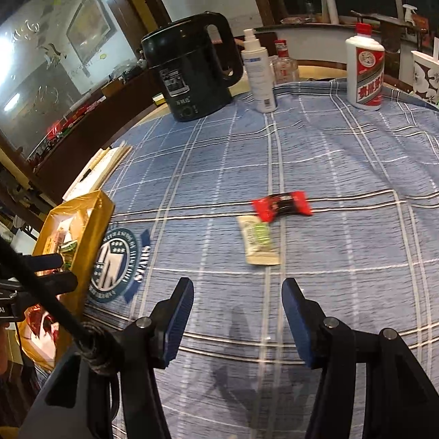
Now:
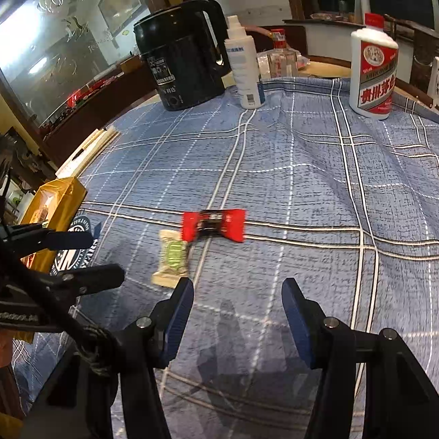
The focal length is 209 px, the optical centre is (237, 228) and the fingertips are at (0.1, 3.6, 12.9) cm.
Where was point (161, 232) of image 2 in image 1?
[239, 218]
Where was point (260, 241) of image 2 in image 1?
[326, 212]
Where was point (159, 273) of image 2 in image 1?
[252, 253]
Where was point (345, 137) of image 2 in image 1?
[355, 127]
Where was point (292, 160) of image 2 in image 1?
[327, 149]
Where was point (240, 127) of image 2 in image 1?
[269, 127]
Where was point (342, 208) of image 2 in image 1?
[376, 177]
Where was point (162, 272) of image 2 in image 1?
[256, 250]
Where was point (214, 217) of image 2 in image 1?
[285, 198]
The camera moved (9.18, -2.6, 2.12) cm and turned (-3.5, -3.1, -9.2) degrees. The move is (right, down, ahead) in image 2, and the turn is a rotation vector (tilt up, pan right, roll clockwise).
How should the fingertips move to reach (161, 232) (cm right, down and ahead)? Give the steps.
In image 1: (239, 218)
Lens distortion: small
Without the rotation = (239, 218) rotated by (3.5, 3.1, 9.2) degrees = (253, 207)
Disparity in x = 253 - 161 = 92 px
Pixels from centre = 253 - 237 = 16 px
Depth = (focal length × move right - pixels from centre × move ahead) / disparity = (209 × 9.18 - 16 × 2.12) / 92 = (1918.62 - 33.92) / 92 = 1884.7 / 92 = 20.5 cm
Right of the camera ≈ -7.8 cm
Down from the camera ≈ 0.4 cm
Offset = (right, down, depth) - fingertips = (-7.8, 0.4, 20.5) - (0.1, 3.6, 12.9) = (-7.9, -3.2, 7.6) cm
Between the fingers? no
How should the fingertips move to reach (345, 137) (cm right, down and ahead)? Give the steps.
In image 1: (355, 127)
Lens distortion: too large to triangulate
Depth by eye ≈ 23.9 cm
Right of the camera ≈ 14.8 cm
Down from the camera ≈ -12.4 cm
Offset = (right, down, depth) - fingertips = (14.8, -12.4, 23.9) - (0.1, 3.6, 12.9) = (14.7, -16.0, 11.0) cm
Between the fingers? no
